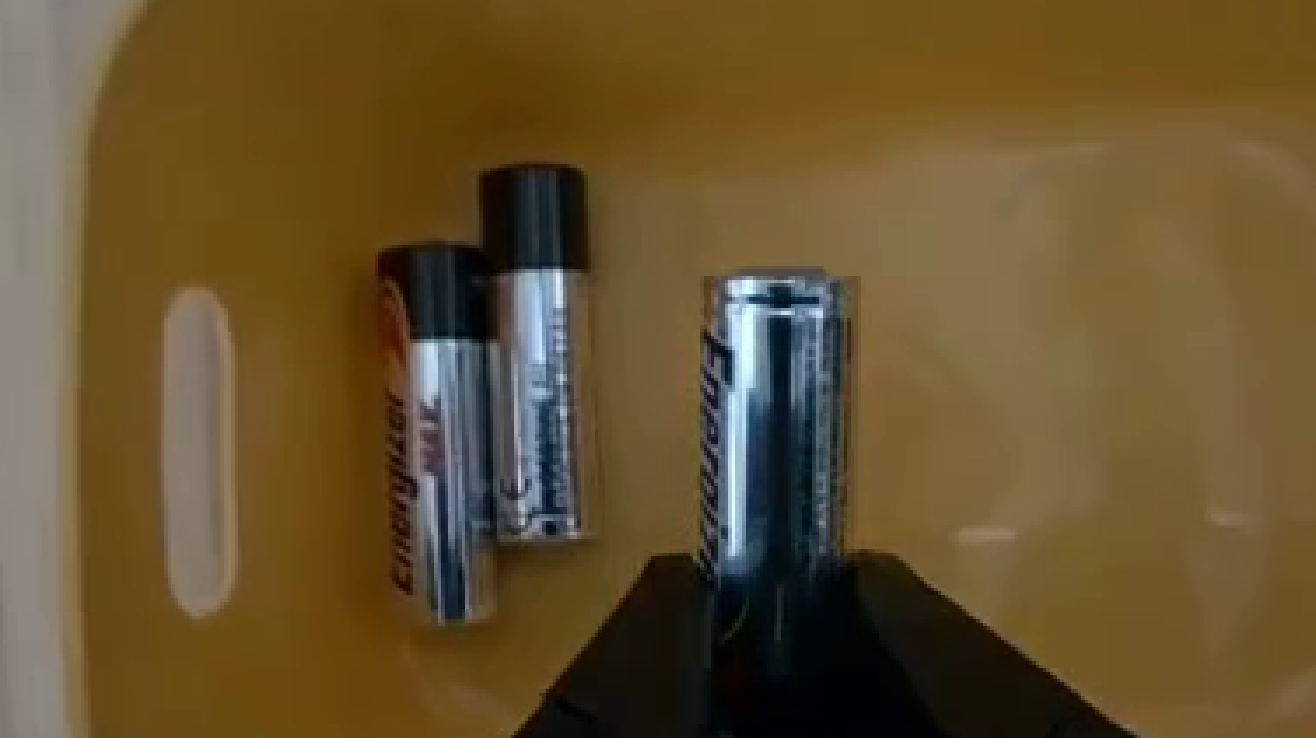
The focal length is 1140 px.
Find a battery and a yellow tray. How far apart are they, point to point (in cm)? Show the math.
Battery: at (432, 274), depth ≈ 14.6 cm
Yellow tray: at (1251, 187), depth ≈ 14.7 cm
Offset across the image ≈ 10.7 cm
Depth offset = 14.7 - 14.6 = 0.1 cm
Straight-line distance = √(offset across the image² + depth offset²) = √(10.7² + 0.1²) = 10.7 cm
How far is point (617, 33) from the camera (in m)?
0.136
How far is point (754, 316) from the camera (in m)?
0.093
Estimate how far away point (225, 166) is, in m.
0.121
